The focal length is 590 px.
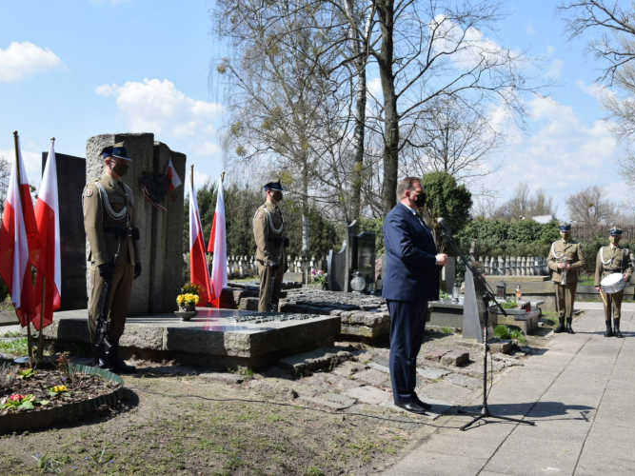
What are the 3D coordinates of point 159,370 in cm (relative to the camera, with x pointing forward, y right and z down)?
(581, -156, 131)

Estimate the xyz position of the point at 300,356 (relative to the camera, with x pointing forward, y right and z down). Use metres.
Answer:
(6.46, -0.19, 1.30)

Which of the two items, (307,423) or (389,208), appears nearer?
(307,423)

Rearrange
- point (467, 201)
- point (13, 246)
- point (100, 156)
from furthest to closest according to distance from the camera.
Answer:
1. point (467, 201)
2. point (100, 156)
3. point (13, 246)

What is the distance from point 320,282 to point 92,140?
1198cm

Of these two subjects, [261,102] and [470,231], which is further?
[470,231]

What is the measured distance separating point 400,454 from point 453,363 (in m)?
3.18

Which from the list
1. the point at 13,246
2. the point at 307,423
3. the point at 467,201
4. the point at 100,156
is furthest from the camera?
the point at 467,201

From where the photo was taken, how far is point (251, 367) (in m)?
5.88

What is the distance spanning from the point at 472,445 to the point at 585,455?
0.74 meters

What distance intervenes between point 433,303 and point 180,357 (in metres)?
5.47

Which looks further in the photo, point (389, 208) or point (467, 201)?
point (467, 201)

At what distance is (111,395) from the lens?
14.1ft

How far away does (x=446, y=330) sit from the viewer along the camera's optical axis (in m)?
9.91

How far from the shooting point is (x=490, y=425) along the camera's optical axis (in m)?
4.76

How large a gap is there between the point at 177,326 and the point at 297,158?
1093 cm

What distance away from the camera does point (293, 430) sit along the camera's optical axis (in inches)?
166

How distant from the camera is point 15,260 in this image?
5613 millimetres

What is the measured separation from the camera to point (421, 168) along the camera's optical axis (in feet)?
58.0

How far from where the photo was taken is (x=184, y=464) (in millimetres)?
3370

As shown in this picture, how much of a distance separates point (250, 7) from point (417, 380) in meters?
10.1

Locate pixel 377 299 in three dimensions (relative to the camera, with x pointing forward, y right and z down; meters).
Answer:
(10.68, 1.09, 1.11)

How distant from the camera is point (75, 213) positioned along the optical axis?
7.84 m
